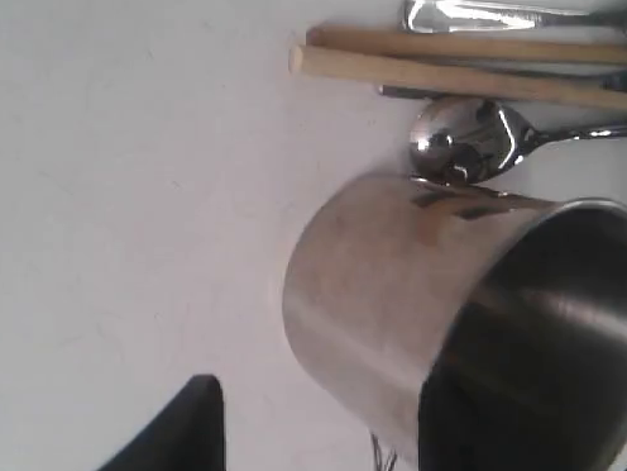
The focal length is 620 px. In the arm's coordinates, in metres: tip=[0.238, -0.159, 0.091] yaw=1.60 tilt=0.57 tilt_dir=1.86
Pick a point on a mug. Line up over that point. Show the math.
Mug: at (417, 309)
Where the gripper would land: (183, 314)
Error right in the picture ≈ 0.034 m
Error up in the picture ≈ 0.013 m
Picture right, in the arm's axes = (cos(yaw), sin(yaw)) = (cos(1.60), sin(1.60)) = (-0.029, 1.000)
Picture up, in the arm's axes = (-sin(yaw), cos(yaw)) = (-1.000, -0.029)
Move = error right × picture right + error up × picture up = 0.034 × (-0.029, 1.000) + 0.013 × (-1.000, -0.029) = (-0.014, 0.034) m
Target = tip + move = (0.238, -0.159) + (-0.014, 0.034) = (0.224, -0.125) m
Length of the move = √((-0.014)² + 0.034²) = 0.037 m
Already lined up (within 0.02 m)? 0.037 ≥ 0.02, so no
